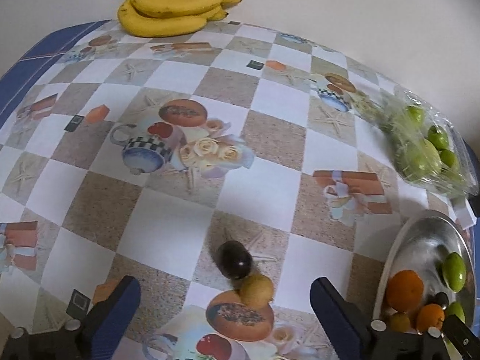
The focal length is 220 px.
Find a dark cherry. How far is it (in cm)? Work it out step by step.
Position in the image: (232, 257)
Endpoints: (221, 244), (245, 276)
Size in pixels = √((245 - 221)² + (276 - 244)²) = 40 px
Physical size ≈ 2.8 cm
Depth = focal length · physical size / size in pixels = 220 · 2.8 / 40 = 15.4 cm
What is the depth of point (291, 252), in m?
0.179
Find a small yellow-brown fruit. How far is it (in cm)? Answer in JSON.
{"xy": [256, 291], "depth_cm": 14.6}
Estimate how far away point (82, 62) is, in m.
0.255
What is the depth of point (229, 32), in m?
0.294
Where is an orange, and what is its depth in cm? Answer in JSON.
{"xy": [404, 289], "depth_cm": 14.3}
